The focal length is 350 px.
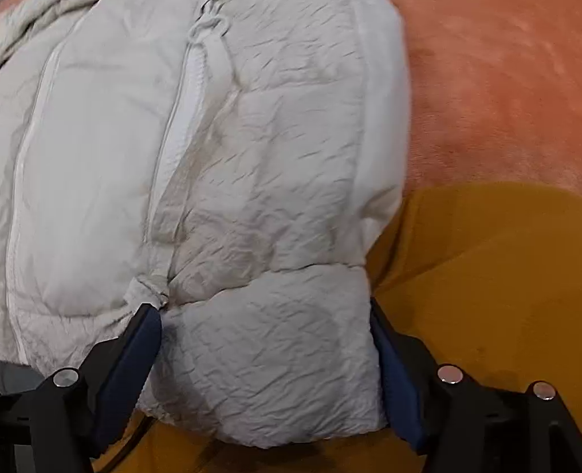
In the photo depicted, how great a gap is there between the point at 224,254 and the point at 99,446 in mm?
79

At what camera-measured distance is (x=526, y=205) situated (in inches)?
5.08

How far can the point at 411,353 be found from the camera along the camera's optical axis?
0.089 m

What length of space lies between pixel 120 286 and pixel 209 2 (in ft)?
0.610

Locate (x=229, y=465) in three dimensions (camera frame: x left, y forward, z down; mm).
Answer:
(22, 121, 94)

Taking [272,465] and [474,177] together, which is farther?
[474,177]

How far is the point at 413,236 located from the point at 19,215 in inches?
8.93

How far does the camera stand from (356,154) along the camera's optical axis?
12.7 centimetres

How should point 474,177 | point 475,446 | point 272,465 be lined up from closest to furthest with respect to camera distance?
point 475,446 → point 272,465 → point 474,177

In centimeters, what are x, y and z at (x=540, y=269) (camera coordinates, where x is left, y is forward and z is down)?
(-9.8, 11.2, 1.4)

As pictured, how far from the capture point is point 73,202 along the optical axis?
16.0cm

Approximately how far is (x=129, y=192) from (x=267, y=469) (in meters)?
0.135

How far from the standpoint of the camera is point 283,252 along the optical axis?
0.120 m

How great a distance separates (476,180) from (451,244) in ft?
0.130

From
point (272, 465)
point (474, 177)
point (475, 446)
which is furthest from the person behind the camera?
point (474, 177)

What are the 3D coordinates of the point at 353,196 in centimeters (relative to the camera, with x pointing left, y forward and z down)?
(-2.2, 12.3, -1.4)

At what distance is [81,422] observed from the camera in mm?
61

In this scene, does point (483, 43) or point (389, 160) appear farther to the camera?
point (483, 43)

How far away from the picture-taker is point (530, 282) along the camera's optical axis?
112 mm

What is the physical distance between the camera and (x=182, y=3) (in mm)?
202

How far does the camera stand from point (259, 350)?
0.342ft

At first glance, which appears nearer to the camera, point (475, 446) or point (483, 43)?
point (475, 446)

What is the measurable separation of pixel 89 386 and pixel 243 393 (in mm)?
48
